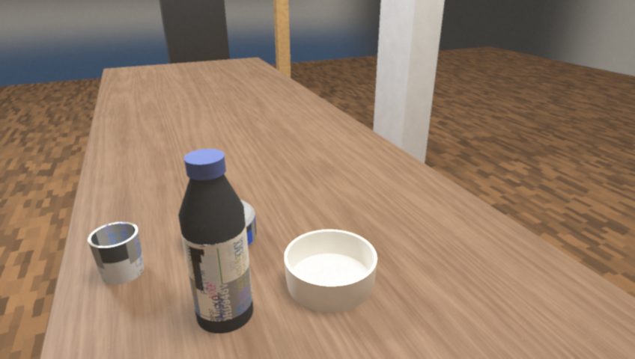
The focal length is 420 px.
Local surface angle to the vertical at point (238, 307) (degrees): 0°
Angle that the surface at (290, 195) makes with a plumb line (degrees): 90°
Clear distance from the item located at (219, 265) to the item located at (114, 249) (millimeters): 84 mm
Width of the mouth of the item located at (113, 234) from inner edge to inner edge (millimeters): 42 mm
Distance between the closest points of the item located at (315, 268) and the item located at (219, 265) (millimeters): 36 mm
